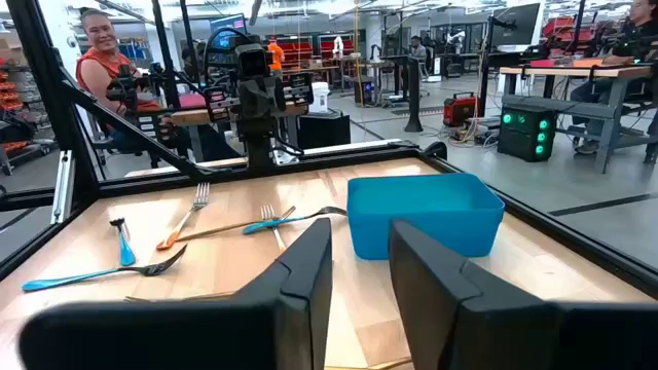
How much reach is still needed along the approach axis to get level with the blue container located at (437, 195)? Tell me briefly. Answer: The blue container is 368 millimetres ahead.
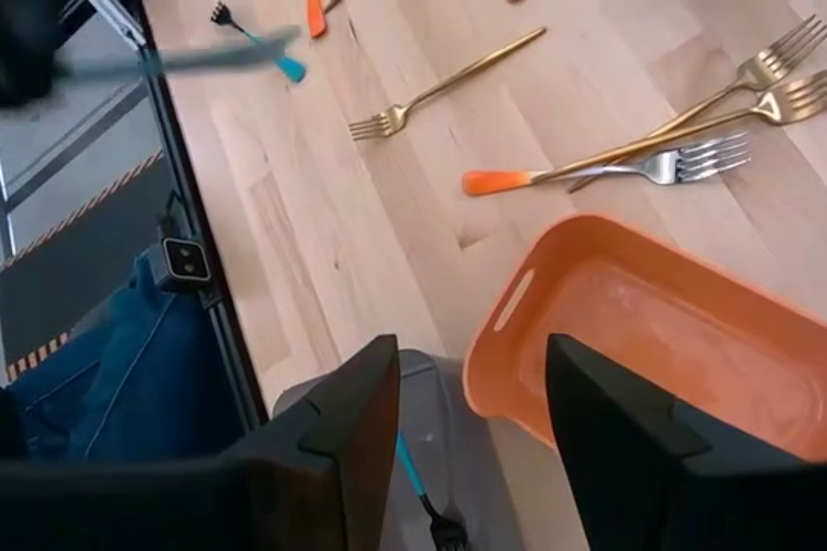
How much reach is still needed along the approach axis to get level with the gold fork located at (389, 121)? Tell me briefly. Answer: The gold fork located at (389, 121) is 378 millimetres ahead.
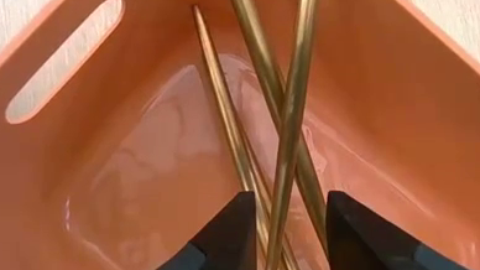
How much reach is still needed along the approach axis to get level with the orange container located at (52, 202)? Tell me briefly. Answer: The orange container is 49 millimetres ahead.
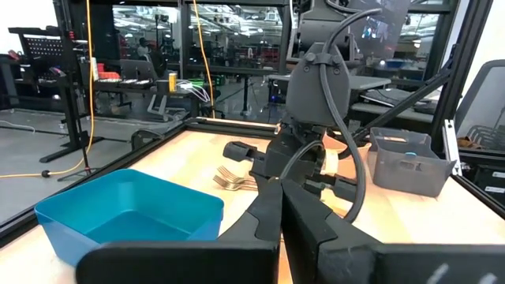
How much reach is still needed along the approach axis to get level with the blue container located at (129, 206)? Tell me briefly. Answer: The blue container located at (129, 206) is 238 millimetres ahead.
